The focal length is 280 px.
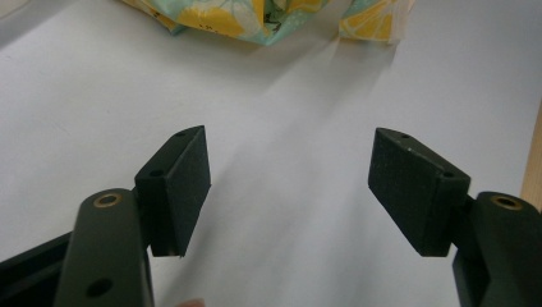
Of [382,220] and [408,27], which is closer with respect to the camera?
[382,220]

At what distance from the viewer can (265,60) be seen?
163 mm

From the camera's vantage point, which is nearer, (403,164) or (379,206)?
(403,164)

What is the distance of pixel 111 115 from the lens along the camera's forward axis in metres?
0.134

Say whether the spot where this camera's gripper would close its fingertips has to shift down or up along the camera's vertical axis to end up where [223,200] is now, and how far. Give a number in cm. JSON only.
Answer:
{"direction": "down", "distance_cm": 2.6}

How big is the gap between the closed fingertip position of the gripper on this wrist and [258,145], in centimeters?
3.5

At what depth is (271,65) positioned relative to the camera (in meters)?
0.163

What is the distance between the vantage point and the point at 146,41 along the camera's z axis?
154mm

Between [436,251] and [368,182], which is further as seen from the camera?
[368,182]

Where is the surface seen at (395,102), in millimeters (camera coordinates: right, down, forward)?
(76, -31, 168)

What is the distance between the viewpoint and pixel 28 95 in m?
0.130

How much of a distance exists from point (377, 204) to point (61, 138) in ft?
0.502

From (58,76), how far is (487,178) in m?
0.237

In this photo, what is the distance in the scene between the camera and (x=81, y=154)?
12.4 centimetres

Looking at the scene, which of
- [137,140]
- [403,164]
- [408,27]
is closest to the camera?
[403,164]

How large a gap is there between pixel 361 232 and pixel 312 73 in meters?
0.093

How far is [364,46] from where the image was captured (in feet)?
0.600

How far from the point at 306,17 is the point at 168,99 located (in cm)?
8.3

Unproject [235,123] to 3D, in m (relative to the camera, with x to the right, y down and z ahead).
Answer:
(-0.018, -0.016, 0.144)

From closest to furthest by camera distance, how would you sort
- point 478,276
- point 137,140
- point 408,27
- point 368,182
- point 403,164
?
point 478,276
point 403,164
point 368,182
point 137,140
point 408,27

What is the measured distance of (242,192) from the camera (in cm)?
13.0

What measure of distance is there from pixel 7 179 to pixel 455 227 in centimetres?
16.6

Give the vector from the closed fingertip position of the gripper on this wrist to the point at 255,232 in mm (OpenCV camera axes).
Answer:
(-12, 40, 16)

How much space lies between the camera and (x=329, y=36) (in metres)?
0.180

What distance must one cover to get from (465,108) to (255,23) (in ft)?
0.477

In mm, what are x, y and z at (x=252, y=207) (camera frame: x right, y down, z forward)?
(-9, 25, 128)

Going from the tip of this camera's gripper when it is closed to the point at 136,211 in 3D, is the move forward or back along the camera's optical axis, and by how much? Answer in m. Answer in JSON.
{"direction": "back", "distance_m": 0.045}
